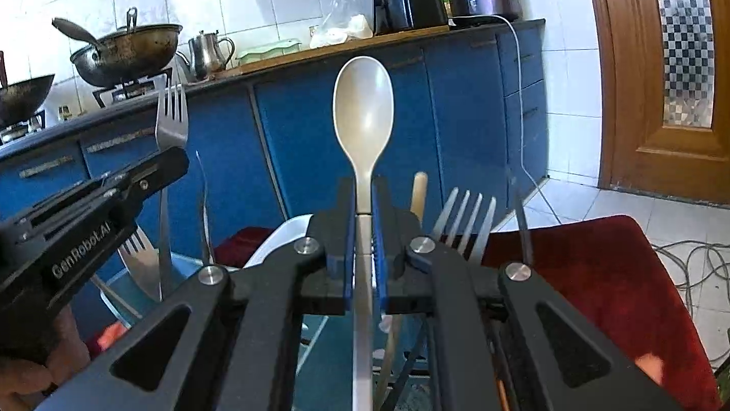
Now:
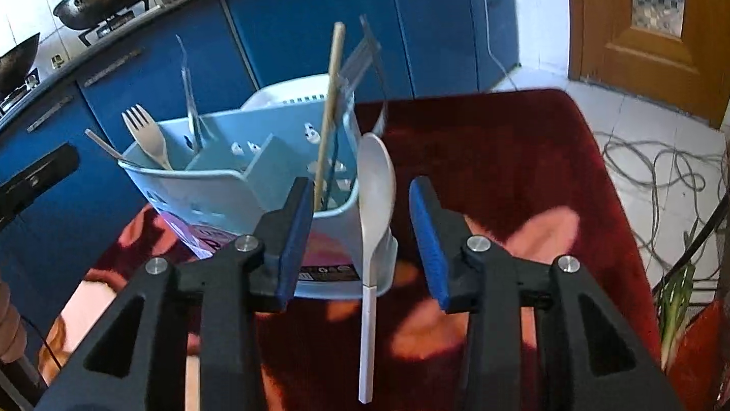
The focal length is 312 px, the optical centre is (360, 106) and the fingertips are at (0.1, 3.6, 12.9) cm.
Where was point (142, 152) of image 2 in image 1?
[131, 282]
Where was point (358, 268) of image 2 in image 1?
out of view
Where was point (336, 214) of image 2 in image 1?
out of view
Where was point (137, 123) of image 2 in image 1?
[131, 249]
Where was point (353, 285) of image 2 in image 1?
out of view
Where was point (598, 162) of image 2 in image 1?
[676, 296]
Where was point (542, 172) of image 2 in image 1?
[623, 318]
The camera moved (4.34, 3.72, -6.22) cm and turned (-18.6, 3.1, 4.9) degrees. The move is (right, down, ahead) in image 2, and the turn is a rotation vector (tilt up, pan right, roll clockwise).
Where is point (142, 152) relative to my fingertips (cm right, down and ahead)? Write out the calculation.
In image 1: (131, 282)
Lens distortion: too large to triangulate
Depth ~ 21.9 cm
Right of the camera ~ -18.8 cm
Down from the camera ~ 3.9 cm
Offset = (right, down, depth) - fingertips = (-18.8, 3.9, 21.9) - (0.1, 3.6, 12.9) = (-18.9, 0.3, 9.0) cm
Would the fingertips close on that exact spot? no
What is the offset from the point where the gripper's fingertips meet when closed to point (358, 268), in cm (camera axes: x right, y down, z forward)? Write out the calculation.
In image 1: out of view, so can't triangulate
Depth ~ 18.6 cm
Right of the camera ~ -0.1 cm
Down from the camera ~ 10.7 cm
Offset = (right, down, depth) - fingertips = (-0.1, 10.7, 18.6) - (0.1, 3.6, 12.9) = (-0.2, 7.1, 5.7) cm
Would the fingertips close on that exact spot? no
